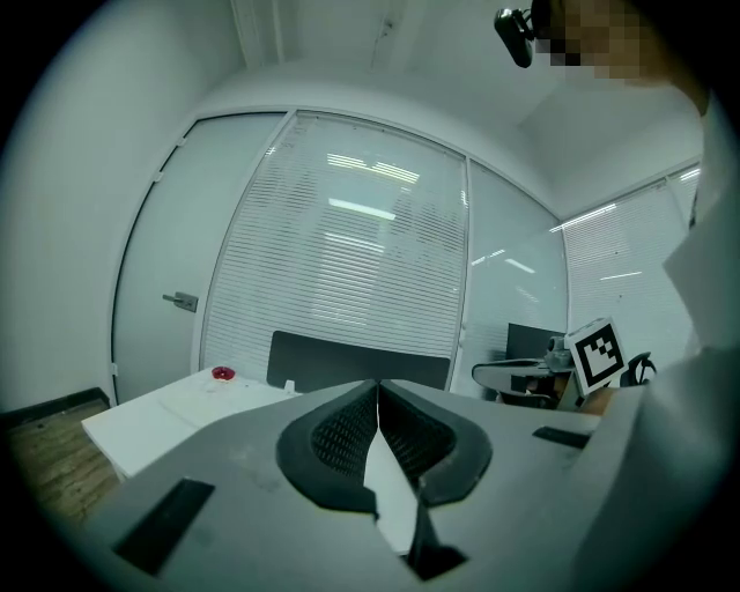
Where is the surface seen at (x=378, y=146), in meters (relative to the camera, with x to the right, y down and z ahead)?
(0.039, -0.892, 0.857)

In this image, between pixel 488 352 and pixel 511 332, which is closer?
pixel 511 332

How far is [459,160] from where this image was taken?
38.20 inches

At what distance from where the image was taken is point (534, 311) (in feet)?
3.102

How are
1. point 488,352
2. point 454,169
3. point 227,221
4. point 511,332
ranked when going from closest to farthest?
1. point 227,221
2. point 511,332
3. point 488,352
4. point 454,169

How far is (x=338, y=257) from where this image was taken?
75.2 centimetres

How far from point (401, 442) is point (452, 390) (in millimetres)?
867

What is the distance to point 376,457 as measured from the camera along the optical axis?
0.371 m

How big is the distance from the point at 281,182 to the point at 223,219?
336mm

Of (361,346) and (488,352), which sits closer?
(361,346)

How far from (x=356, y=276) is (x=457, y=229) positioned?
2.064 ft

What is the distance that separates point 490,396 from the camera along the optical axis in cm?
81.1

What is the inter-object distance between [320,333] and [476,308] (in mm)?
791

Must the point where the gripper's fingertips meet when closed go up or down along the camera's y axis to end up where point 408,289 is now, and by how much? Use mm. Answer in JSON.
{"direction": "up", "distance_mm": 80}

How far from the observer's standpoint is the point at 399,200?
0.839 metres

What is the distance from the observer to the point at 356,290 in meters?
0.753

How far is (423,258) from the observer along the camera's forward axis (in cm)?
83.0

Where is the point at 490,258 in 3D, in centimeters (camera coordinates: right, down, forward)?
(69.6, -21.7, 90.0)

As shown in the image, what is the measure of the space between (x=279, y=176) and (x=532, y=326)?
1.777 meters

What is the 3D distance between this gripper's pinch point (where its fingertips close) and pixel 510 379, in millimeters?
172

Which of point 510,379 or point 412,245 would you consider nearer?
point 510,379

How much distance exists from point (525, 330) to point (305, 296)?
1.085 metres

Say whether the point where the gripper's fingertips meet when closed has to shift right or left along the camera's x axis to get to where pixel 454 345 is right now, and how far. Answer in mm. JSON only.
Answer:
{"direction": "right", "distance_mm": 406}

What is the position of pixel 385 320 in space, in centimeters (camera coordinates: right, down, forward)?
(6.0, 11.3, 76.4)

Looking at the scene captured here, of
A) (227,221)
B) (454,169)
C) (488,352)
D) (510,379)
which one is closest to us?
(510,379)

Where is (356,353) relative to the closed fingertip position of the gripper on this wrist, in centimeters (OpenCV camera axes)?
(-6.9, 17.9, 56.7)

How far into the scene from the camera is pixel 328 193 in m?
0.772
